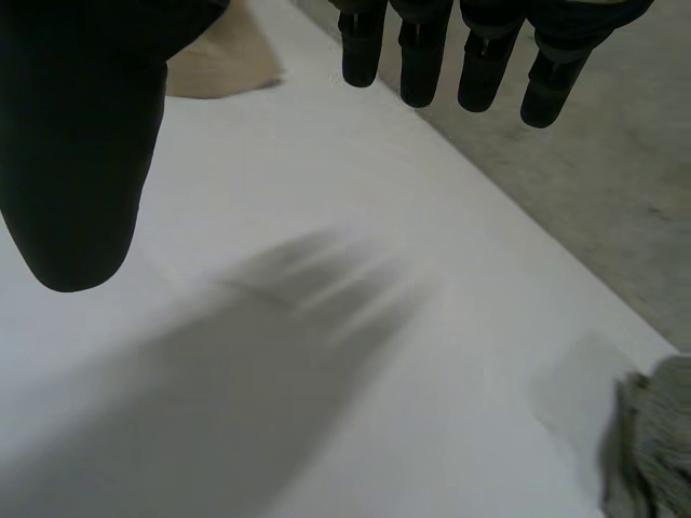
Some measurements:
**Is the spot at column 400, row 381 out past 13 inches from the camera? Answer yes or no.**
no

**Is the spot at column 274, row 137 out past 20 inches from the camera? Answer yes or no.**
no

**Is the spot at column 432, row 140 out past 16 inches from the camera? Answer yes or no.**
yes

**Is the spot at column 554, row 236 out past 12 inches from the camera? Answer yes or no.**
yes

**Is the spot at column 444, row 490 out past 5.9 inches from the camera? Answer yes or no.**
yes

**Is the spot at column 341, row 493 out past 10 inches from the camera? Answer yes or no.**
no

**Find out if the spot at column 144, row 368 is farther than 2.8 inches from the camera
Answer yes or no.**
yes

